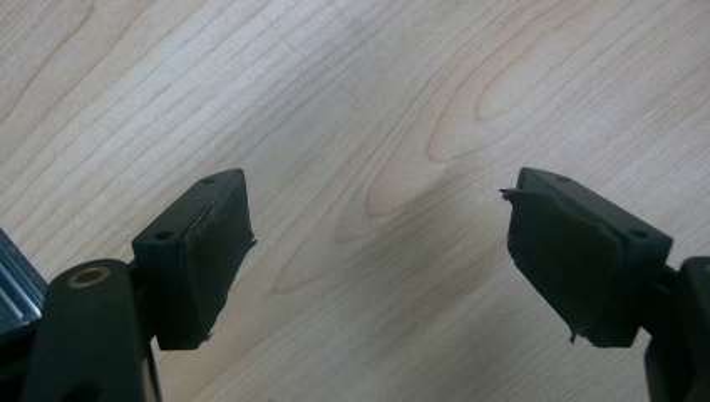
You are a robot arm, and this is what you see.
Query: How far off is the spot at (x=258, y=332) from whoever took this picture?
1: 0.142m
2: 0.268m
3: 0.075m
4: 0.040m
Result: 1
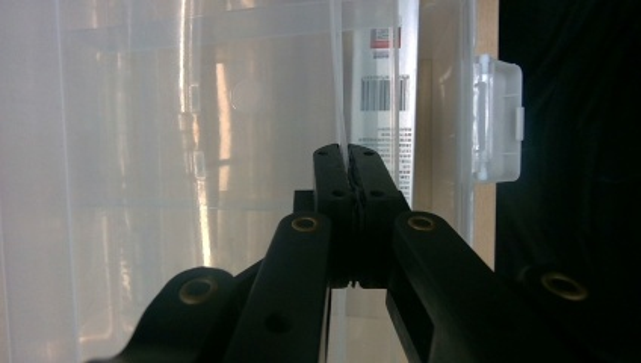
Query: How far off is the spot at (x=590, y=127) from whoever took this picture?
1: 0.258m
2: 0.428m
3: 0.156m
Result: 1
